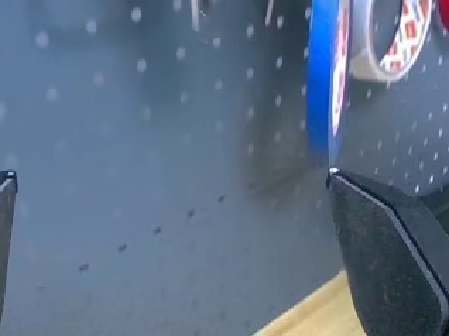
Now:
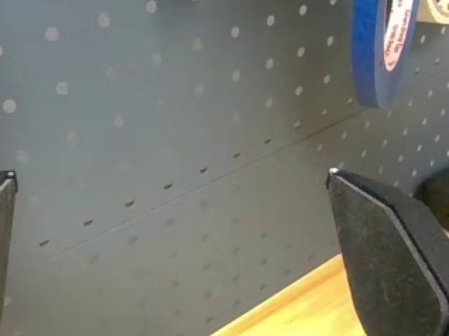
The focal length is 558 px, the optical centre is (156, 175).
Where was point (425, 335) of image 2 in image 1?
on the gripper
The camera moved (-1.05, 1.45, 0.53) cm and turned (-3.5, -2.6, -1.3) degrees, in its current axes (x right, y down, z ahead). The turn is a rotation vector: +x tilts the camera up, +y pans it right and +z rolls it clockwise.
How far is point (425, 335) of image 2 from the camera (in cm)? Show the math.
In image 1: it moves with the camera, so can't triangulate
Depth by eye ~ 8.7 cm
